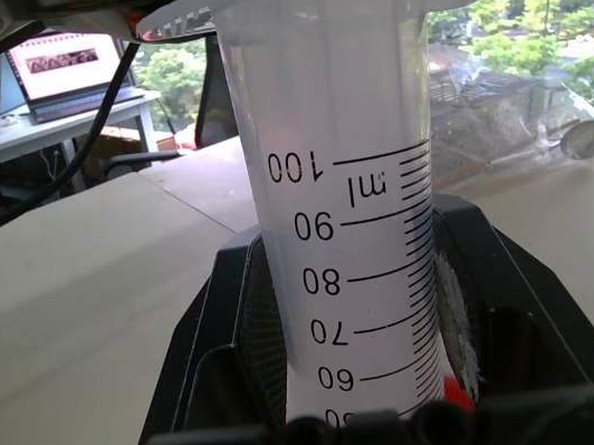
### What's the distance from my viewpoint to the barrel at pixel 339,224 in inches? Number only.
2.9

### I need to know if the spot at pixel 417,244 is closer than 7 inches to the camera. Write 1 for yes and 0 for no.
1

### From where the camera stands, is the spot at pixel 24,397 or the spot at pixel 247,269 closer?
spot at pixel 247,269

